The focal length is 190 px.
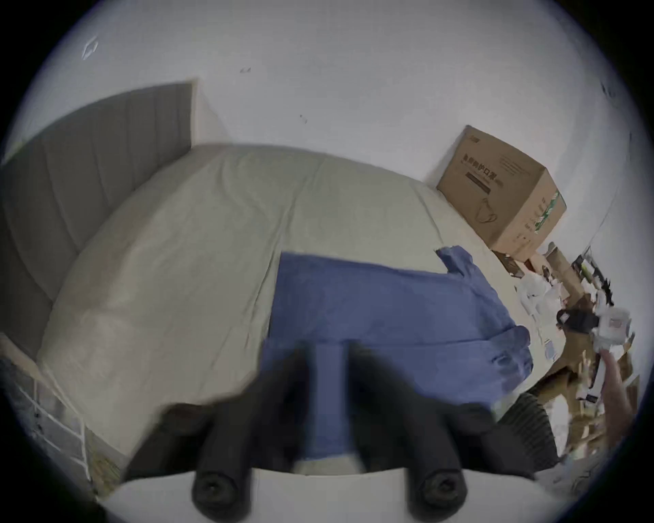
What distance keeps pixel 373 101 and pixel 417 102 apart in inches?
9.90

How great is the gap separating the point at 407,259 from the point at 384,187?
17.82 inches

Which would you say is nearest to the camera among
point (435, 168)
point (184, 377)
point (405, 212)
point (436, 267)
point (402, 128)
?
point (184, 377)

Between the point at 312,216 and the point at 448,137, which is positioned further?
the point at 448,137

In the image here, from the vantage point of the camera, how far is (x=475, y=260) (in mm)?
571

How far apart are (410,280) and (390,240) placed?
5.35 inches

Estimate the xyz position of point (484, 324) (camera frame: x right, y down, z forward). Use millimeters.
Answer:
(385, 151, 355)

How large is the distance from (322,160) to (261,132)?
1.188 feet

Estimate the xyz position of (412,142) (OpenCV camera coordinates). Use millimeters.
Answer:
(482, -683, 894)

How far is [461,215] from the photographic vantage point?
0.887 metres

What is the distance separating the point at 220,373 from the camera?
0.667ft

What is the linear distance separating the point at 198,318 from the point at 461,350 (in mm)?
466

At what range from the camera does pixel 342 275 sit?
14.63 inches

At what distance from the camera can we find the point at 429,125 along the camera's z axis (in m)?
0.809

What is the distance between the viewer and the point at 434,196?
0.923 meters

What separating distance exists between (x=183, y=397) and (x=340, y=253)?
0.385 m

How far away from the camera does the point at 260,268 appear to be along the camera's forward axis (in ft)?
1.103

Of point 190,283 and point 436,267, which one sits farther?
point 436,267

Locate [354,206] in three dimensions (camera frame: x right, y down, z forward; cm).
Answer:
(8.5, -17.3, 58.0)

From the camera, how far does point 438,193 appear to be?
101.2cm

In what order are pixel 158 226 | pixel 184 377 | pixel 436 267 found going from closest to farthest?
pixel 184 377
pixel 158 226
pixel 436 267

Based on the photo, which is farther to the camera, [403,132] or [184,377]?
[403,132]

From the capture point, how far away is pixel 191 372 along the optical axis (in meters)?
0.189
